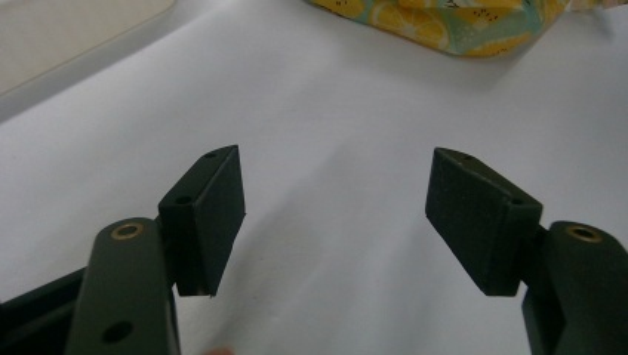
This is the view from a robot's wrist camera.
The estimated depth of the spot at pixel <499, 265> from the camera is 7.8 cm.
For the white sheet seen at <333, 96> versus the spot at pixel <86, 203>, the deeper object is the white sheet seen at <333, 96>.
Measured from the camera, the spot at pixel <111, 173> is 13.9 cm away.
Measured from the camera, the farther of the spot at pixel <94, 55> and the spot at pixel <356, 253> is the spot at pixel <94, 55>.
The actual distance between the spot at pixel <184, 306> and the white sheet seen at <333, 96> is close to 12.4 cm.
